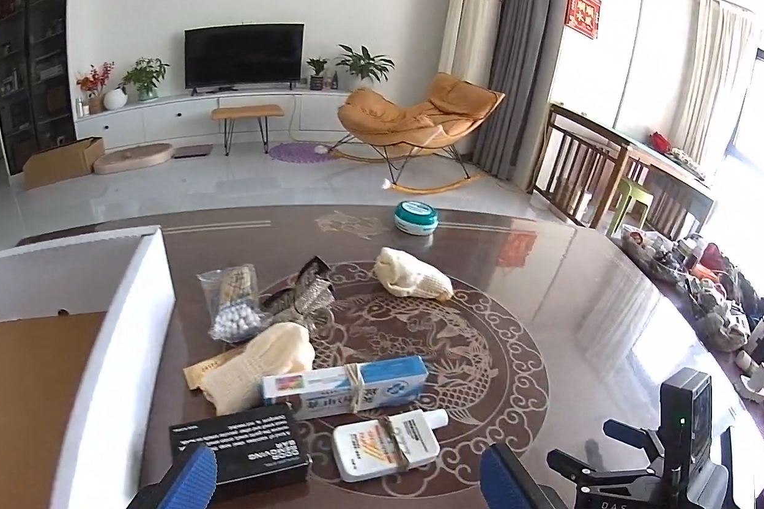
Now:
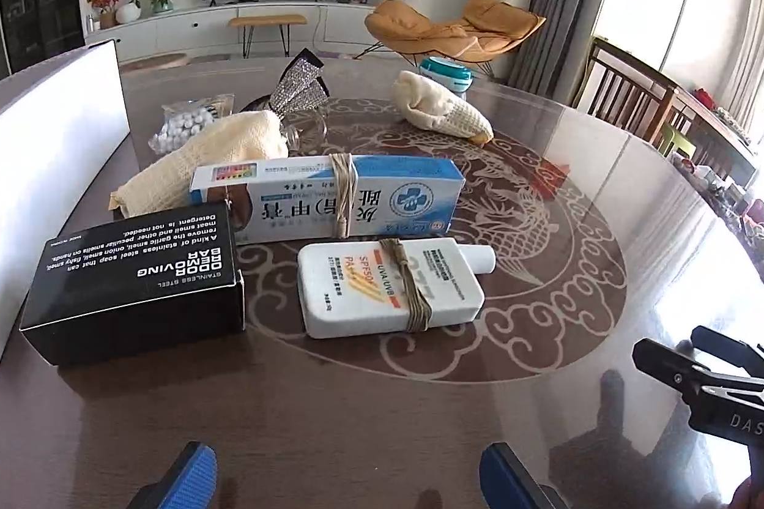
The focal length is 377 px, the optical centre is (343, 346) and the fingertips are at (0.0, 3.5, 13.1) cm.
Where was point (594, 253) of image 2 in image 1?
[524, 386]
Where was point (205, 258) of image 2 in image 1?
[287, 447]
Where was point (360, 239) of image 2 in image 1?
[366, 416]
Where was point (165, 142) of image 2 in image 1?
[220, 332]
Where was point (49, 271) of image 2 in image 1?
[182, 451]
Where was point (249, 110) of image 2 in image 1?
[283, 315]
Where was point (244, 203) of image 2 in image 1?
[297, 402]
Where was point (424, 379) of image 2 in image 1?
[407, 497]
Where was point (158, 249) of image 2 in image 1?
[256, 441]
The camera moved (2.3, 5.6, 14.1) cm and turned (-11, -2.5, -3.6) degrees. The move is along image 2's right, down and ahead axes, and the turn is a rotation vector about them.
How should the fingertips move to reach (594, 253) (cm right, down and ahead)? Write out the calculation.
Match in image 1: (524, 386)
Lens distortion: too large to triangulate
Estimated depth ≈ 23.7 cm
Right of the camera ≈ 19.4 cm
Down from the camera ≈ -7.2 cm
Offset = (right, down, depth) − fingertips = (19.4, -7.2, 23.7) − (0.0, 3.5, 13.1) = (19.4, -10.7, 10.6) cm
Between the fingers? no
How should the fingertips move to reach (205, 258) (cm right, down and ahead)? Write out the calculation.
Match in image 1: (287, 447)
Lens distortion: too large to triangulate
Estimated depth ≈ 14.5 cm
Right of the camera ≈ -5.7 cm
Down from the camera ≈ -3.6 cm
Offset = (right, down, depth) − fingertips = (-5.7, -3.6, 14.5) − (0.0, 3.5, 13.1) = (-5.7, -7.1, 1.4) cm
Between the fingers? no
